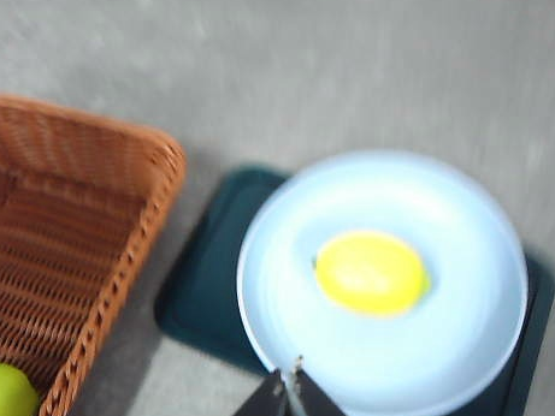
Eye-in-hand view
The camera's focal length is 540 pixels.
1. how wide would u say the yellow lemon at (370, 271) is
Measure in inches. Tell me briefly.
Around 2.8 in across.
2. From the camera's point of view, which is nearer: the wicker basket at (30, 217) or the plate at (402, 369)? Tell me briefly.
It's the plate.
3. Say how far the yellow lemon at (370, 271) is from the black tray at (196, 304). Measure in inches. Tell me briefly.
They're about 5.3 in apart.
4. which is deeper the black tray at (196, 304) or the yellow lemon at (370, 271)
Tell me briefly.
The more distant is the black tray.
